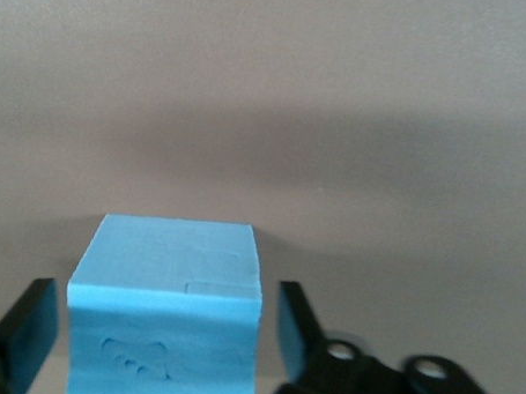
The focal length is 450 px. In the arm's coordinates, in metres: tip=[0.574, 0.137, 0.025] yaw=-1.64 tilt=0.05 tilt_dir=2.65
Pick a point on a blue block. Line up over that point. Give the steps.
Blue block: at (164, 317)
Where the gripper would land: (171, 297)
Offset right in the image ≈ 0.000 m
Offset up in the image ≈ 0.010 m (measured in the arm's xy plane; from this camera angle, the point appears below the landing spot)
Image right, in the arm's axes = (cos(yaw), sin(yaw)) = (cos(-1.64), sin(-1.64)) = (-0.069, -0.998)
Image up, in the arm's axes = (-sin(yaw), cos(yaw)) = (0.998, -0.069)
Move = offset right * image right + offset up * image up = 0.000 * (-0.069, -0.998) + 0.010 * (0.998, -0.069) = (0.010, -0.001) m
Target = tip + move = (0.574, 0.137) + (0.010, -0.001) = (0.584, 0.136) m
Distance to move = sqrt(0.010^2 + (-0.001)^2) = 0.010 m
Already lined up (within 0.02 m)? 0.010 < 0.02, so yes
